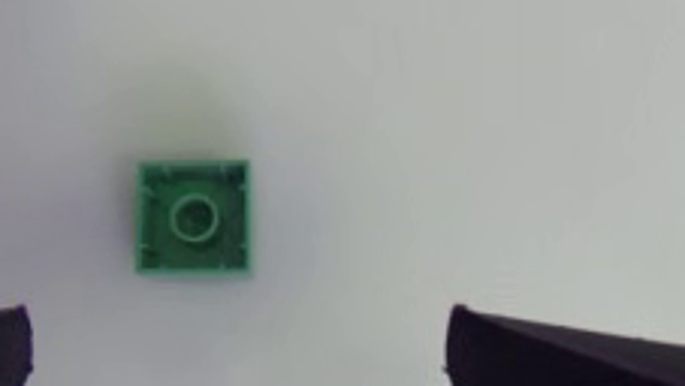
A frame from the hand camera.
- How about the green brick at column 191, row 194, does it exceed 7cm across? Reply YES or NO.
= NO
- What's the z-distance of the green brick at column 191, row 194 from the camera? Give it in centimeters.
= 19.9
